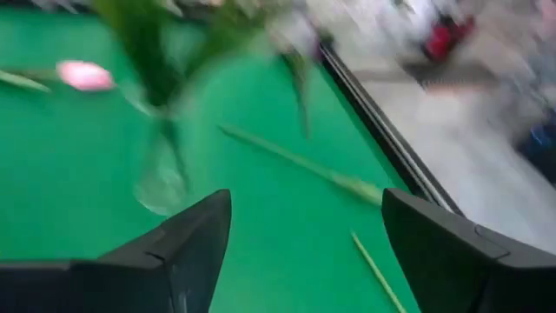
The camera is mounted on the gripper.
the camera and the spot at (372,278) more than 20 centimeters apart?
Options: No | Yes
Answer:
Yes
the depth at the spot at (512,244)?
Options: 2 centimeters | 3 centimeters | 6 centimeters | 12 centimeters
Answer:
6 centimeters
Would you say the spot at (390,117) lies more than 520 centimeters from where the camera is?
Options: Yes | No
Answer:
No
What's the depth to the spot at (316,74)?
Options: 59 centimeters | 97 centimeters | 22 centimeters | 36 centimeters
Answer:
59 centimeters
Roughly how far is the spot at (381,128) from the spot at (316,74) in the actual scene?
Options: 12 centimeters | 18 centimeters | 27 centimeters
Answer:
18 centimeters
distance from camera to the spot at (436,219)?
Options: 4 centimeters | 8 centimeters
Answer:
8 centimeters
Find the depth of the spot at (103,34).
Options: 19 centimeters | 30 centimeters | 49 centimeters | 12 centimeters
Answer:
49 centimeters
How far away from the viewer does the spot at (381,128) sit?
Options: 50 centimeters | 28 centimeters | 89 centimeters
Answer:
50 centimeters
